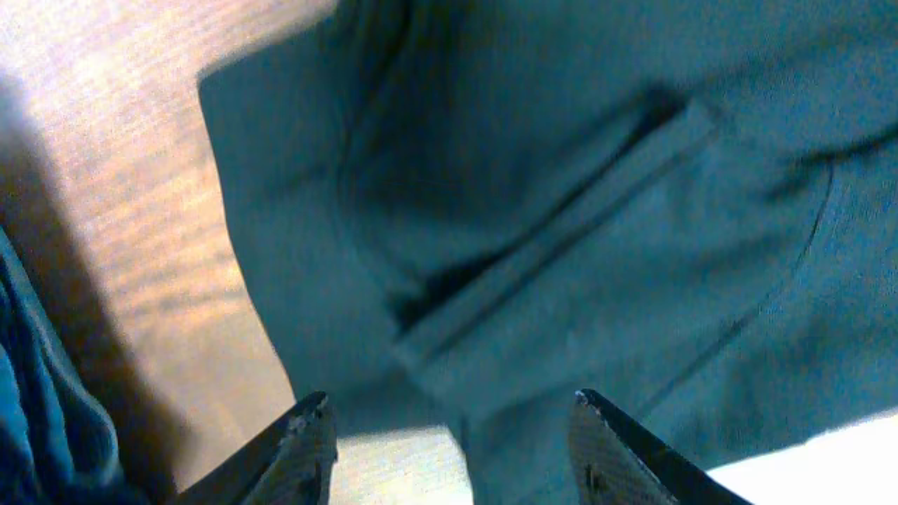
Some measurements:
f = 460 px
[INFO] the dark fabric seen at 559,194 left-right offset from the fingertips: right: 4cm
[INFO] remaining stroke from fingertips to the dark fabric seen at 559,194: 11cm
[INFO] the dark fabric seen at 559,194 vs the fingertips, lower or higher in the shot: higher
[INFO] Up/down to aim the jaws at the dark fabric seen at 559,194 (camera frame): up
